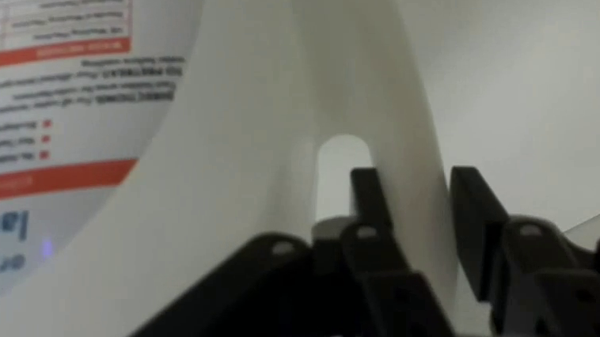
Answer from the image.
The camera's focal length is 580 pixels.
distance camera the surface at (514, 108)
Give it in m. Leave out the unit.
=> 0.39
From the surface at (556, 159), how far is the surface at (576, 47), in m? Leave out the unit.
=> 0.17
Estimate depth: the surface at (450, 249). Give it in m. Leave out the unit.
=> 0.17
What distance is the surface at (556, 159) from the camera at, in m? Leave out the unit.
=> 0.48
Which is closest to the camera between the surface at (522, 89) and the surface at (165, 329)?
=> surface at (165, 329)
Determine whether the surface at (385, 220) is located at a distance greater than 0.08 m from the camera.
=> yes
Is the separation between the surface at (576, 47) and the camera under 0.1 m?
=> no
